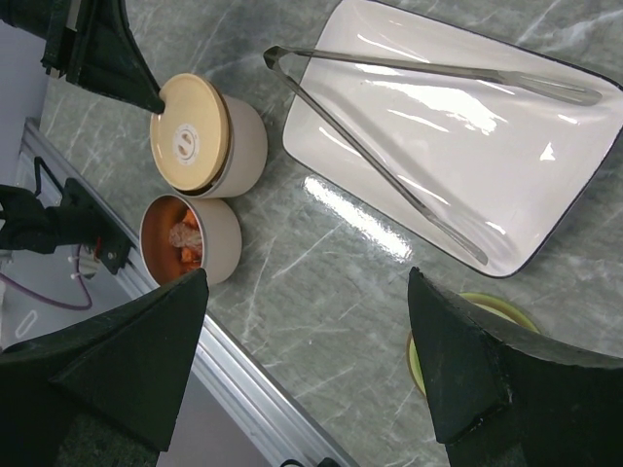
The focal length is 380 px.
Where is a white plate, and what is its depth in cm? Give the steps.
Pixel: (498, 158)
Endpoints: (308, 65), (579, 192)
Size in the image = sqrt((579 - 308)**2 + (192 - 65)**2) = 299 px
True size ~ 25.0 cm
Distance = focal length * true size / size in the image = 380 * 25.0 / 299 = 31.8 cm
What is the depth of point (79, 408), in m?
0.07
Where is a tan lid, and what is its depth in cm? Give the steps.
Pixel: (189, 135)
Endpoints: (189, 74), (189, 190)
Size in the image = 190 - 74 = 116 px
True size ~ 11.4 cm
Distance = focal length * true size / size in the image = 380 * 11.4 / 116 = 37.3 cm
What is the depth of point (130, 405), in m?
0.09
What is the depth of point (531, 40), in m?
0.29
